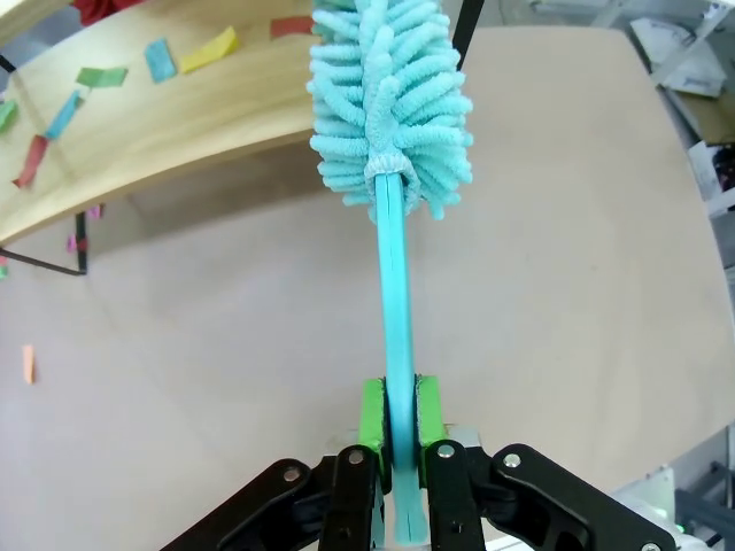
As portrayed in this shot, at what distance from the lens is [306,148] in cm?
43.7

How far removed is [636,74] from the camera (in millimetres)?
467

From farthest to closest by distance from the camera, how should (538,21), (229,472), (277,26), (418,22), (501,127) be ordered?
(538,21), (501,127), (229,472), (277,26), (418,22)

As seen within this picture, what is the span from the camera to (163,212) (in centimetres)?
42.3

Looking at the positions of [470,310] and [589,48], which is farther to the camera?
[589,48]

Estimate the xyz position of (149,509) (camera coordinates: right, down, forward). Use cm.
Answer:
(-25.4, 25.6, 37.6)

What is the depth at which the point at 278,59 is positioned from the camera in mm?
276

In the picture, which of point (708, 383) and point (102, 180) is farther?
point (708, 383)

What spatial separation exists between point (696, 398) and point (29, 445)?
0.87 m

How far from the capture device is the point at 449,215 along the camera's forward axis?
1.407 feet

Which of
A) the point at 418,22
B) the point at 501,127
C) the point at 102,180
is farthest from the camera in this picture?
the point at 501,127

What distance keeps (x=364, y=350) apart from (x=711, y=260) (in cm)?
47.5

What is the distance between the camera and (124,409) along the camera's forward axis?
0.39 metres

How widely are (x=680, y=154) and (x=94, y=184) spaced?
26.54 inches

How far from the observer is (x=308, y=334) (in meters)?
0.41

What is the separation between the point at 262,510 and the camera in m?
0.09

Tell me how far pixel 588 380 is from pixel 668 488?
364mm

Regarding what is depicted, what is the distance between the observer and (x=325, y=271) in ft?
1.37

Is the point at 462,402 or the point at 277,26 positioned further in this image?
the point at 462,402

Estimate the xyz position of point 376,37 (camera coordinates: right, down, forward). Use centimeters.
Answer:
(0.1, -8.5, 12.7)

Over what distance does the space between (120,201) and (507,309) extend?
0.46 meters

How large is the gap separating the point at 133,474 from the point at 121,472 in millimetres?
18

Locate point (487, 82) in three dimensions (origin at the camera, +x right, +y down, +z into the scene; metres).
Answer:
(0.138, -0.244, 0.455)
